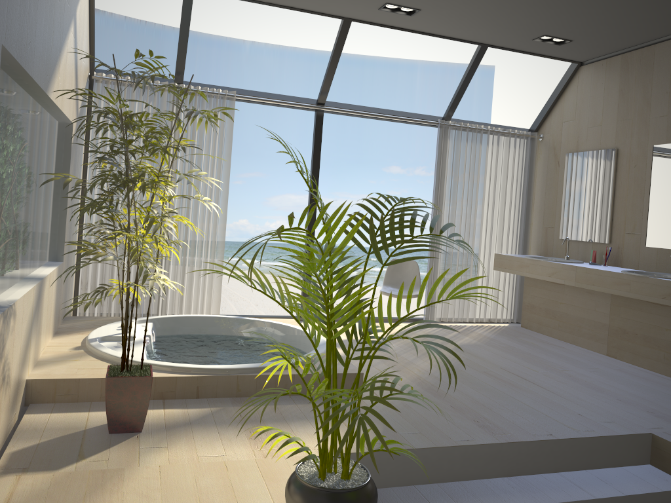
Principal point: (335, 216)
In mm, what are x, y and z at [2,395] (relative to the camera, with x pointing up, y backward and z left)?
(-733, -2380, 1365)

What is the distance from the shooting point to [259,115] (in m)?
15.8

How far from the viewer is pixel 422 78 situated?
16.3 m

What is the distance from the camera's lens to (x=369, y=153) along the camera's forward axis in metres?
16.3

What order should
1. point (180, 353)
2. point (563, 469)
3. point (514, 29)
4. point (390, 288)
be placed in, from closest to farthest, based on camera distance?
point (563, 469) < point (180, 353) < point (514, 29) < point (390, 288)

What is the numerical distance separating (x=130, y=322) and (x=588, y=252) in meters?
4.41

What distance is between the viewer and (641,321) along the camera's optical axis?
4.75 m

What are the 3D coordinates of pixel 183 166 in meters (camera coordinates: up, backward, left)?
(0.44, -5.11, 1.34)

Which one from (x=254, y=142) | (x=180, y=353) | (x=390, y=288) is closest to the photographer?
(x=180, y=353)

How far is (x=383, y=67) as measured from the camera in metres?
16.3

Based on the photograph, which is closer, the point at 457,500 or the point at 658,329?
the point at 457,500

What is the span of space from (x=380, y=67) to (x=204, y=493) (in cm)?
1514

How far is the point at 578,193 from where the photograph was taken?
569 cm

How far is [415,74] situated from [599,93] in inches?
438

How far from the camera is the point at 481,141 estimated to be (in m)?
6.06

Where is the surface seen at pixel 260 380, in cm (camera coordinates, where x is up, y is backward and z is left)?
(-93, -329, 43)

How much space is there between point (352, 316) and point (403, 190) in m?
14.5

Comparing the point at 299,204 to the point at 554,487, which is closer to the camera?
the point at 554,487

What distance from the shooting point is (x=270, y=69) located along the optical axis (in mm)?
15791

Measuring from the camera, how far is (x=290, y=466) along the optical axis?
2.42 meters

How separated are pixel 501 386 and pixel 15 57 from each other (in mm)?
3350

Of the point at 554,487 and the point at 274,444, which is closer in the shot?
the point at 274,444

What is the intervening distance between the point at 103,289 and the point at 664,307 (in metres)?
4.13
